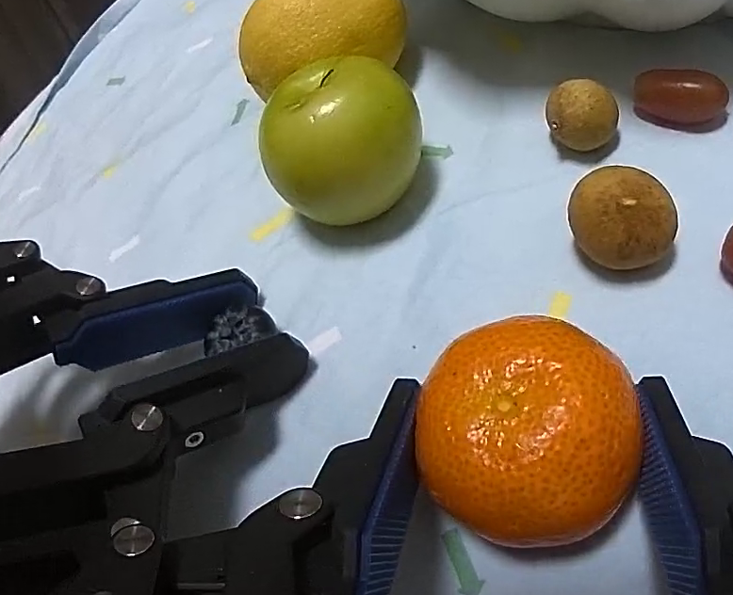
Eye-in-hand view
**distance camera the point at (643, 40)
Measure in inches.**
7.0 inches.

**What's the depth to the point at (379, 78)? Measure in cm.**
14.7 centimeters.

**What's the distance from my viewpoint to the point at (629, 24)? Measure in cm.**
16.0 centimeters.

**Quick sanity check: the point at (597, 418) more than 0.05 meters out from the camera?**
Yep.

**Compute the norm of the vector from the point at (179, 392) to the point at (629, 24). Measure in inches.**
6.7 inches.

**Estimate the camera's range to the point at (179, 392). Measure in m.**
0.128 meters.

